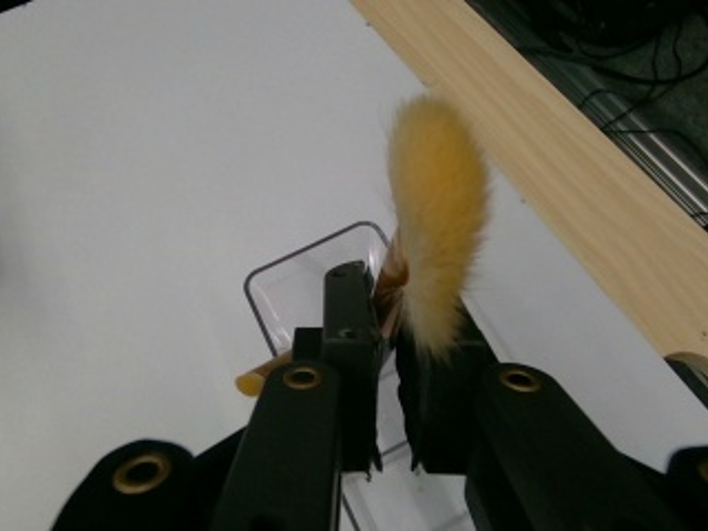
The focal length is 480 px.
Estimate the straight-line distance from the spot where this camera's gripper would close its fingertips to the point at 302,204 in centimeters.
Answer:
21.8

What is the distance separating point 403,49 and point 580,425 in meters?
0.41

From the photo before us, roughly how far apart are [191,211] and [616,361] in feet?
0.92

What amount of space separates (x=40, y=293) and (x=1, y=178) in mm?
106

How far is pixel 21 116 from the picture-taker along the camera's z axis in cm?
36.0

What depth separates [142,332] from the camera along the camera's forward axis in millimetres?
287

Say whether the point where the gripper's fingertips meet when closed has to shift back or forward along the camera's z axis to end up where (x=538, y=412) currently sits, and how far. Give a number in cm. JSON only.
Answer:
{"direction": "back", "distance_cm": 4.7}

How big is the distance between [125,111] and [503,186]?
0.936 feet

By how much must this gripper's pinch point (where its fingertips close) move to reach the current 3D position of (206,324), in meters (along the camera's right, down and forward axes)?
(-0.094, 0.027, 0.176)

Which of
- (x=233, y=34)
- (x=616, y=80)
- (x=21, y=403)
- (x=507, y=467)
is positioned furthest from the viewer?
(x=616, y=80)

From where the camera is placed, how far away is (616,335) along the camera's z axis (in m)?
0.29

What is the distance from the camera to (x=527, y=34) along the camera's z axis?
1.56 m

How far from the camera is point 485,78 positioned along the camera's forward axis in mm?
402

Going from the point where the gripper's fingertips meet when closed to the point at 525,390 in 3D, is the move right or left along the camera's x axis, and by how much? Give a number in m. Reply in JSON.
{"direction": "right", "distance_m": 0.021}

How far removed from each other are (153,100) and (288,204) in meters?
0.15

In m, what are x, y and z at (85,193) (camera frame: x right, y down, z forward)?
(-0.190, -0.051, 0.329)

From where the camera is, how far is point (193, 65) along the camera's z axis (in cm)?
37.7

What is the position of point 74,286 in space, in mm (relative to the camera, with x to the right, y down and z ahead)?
(-181, 14, 301)

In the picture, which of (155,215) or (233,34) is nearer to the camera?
(155,215)

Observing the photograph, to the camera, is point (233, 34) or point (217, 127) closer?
point (217, 127)

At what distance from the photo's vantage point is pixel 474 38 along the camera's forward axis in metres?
0.42

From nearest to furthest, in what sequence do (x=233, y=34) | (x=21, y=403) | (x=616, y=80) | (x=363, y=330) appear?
(x=363, y=330) < (x=21, y=403) < (x=233, y=34) < (x=616, y=80)

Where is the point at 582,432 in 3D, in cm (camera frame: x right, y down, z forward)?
(2.9, 2.1, 6.2)

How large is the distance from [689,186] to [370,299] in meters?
1.54

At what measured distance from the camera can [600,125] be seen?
1418mm

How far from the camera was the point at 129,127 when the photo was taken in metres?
0.35

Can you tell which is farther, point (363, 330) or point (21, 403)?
point (21, 403)
